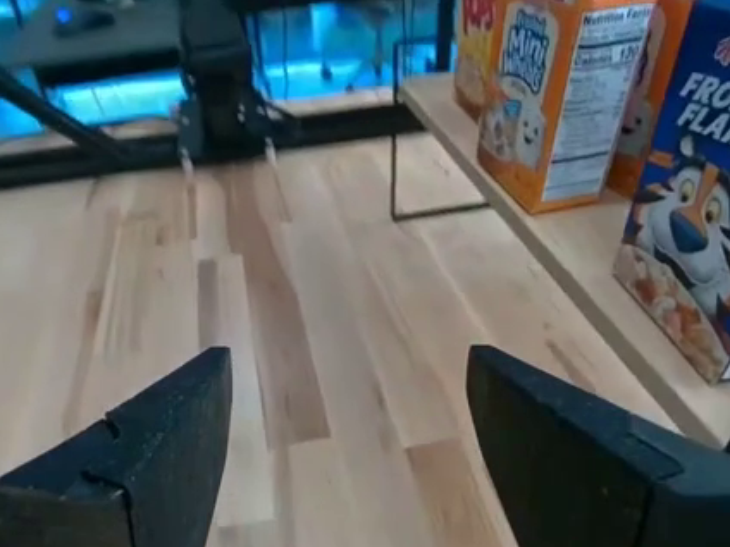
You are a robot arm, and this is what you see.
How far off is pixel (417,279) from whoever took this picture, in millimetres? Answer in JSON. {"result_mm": 514}
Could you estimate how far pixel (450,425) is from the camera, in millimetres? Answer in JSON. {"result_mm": 386}
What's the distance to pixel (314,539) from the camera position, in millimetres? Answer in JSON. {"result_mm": 321}
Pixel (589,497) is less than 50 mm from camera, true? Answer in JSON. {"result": false}
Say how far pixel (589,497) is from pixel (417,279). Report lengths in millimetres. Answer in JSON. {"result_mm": 443}
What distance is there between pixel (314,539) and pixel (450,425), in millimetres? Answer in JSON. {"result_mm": 119}
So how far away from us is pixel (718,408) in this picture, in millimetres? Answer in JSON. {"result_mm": 214}
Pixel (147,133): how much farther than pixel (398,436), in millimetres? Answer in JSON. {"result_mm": 405}
